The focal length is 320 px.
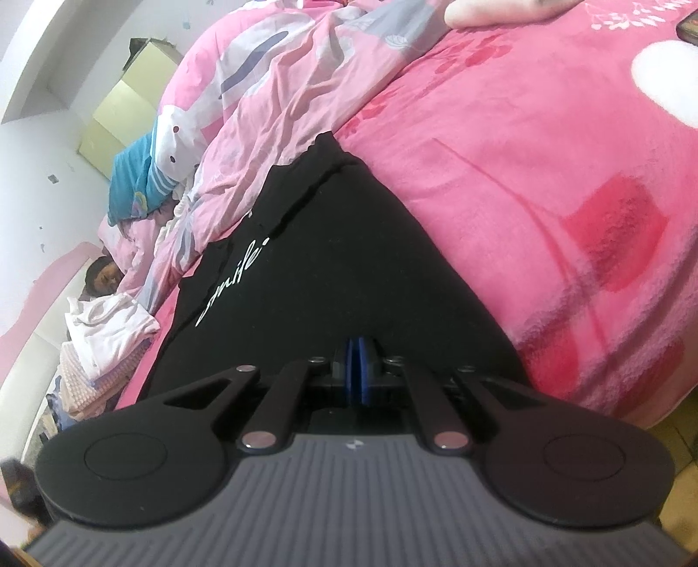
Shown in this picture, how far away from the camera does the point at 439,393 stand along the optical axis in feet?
0.240

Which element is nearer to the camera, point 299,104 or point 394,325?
point 394,325

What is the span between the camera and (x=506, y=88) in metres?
0.212

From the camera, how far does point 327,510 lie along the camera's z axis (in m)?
0.037

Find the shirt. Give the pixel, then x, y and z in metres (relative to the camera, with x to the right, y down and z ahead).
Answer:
[332,262], at (-0.014, -0.002, 0.211)

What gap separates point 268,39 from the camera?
68.9 cm

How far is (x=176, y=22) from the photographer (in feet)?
5.908

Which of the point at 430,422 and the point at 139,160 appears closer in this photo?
the point at 430,422

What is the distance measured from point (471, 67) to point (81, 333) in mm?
930

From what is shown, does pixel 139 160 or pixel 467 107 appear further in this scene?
pixel 139 160

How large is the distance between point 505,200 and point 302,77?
57.2 cm

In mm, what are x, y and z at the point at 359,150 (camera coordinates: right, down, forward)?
(7, -134, 363)

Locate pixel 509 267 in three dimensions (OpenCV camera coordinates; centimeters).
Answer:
(6.4, 0.1, 12.1)

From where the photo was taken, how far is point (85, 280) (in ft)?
3.545

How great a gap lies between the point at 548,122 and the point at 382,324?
0.151 meters

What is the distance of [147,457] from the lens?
1.65 inches

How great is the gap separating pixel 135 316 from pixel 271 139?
558mm

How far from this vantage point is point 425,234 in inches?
6.59
